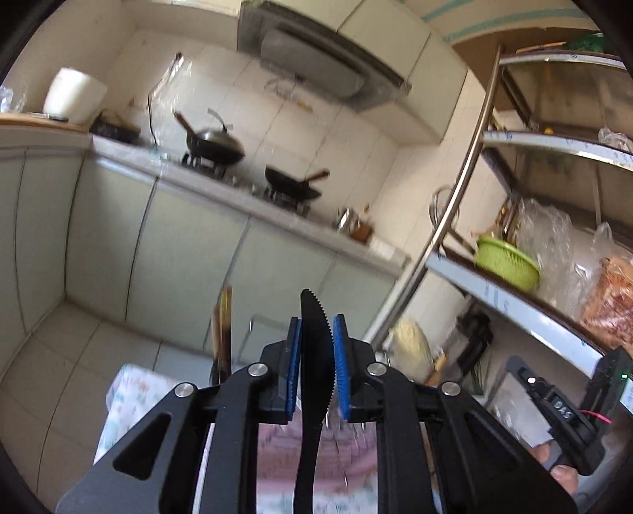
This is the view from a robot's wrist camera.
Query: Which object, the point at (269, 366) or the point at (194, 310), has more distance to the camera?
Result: the point at (194, 310)
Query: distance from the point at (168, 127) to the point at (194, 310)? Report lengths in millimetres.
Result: 1048 millimeters
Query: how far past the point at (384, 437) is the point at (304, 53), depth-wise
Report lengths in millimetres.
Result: 832 millimeters
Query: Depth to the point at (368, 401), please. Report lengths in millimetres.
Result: 67 millimeters
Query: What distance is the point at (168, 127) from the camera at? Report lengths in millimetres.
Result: 1055 millimeters
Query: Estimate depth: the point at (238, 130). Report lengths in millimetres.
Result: 1196 millimeters
